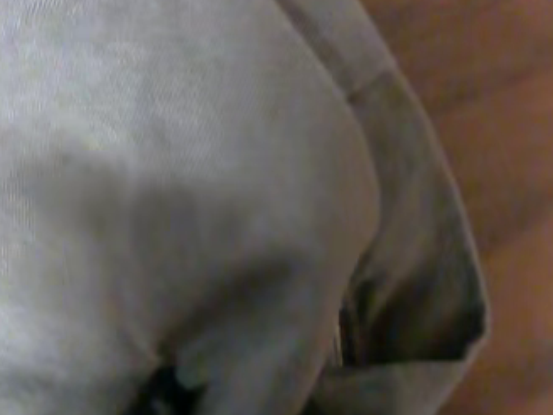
Input: Give the depth of the spot at pixel (304, 161) relative to the camera.
A. 5 cm
B. 21 cm
C. 47 cm
D. 10 cm
Output: D. 10 cm
Input: Find the depth of the spot at pixel (201, 277).
A. 3 cm
B. 10 cm
C. 18 cm
D. 6 cm
Output: B. 10 cm
Input: Estimate how far from the lens the spot at pixel (54, 287) is.
A. 11 cm
B. 6 cm
Output: A. 11 cm
Input: How far off is the spot at pixel (511, 97) from whoever took this picture?
A. 26 cm
B. 42 cm
C. 10 cm
D. 16 cm
Output: C. 10 cm
Input: Is distance camera to the spot at pixel (548, 264) smaller than 20 cm?
A. Yes
B. No
Output: A. Yes
Input: How much distance separates the camera from the spot at pixel (498, 46)?
A. 10 cm
B. 20 cm
Output: A. 10 cm
Input: how far away is the spot at pixel (400, 301) from the spot at pixel (54, 287)
A. 7 cm
B. 14 cm
Output: A. 7 cm
Input: Distance of the spot at pixel (400, 301) from the lens?
A. 2 cm
B. 20 cm
C. 10 cm
D. 5 cm
Output: C. 10 cm
